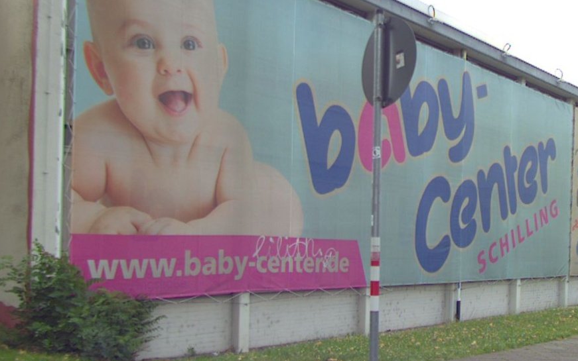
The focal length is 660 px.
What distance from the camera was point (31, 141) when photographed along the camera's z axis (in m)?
9.65

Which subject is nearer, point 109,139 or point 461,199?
point 109,139

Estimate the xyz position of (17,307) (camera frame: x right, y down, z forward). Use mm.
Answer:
(-3713, 1697, 9176)

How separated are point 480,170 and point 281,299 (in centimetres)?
799

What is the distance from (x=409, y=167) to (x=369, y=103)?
2020 millimetres

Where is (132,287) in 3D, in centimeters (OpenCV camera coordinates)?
(-255, 169, 1087)

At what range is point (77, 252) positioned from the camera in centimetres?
1027

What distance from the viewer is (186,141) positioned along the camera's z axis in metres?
11.7

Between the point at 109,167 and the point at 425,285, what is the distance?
950cm

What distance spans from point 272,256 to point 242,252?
796 mm

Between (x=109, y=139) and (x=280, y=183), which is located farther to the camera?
(x=280, y=183)

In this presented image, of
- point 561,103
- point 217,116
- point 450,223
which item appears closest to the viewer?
point 217,116

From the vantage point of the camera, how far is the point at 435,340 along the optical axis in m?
9.68

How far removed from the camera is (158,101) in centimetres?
1145

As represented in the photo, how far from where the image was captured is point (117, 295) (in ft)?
34.3

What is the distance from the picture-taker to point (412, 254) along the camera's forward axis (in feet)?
52.9

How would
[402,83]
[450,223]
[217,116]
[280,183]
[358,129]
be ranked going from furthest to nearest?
[450,223]
[358,129]
[280,183]
[217,116]
[402,83]

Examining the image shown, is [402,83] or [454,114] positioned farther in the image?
[454,114]

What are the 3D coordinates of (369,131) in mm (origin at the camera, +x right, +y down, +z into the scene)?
(1859, -1065, 15161)

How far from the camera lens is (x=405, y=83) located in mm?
4380

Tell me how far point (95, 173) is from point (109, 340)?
300 cm

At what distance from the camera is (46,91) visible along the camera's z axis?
385 inches

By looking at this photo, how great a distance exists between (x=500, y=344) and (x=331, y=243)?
18.4ft
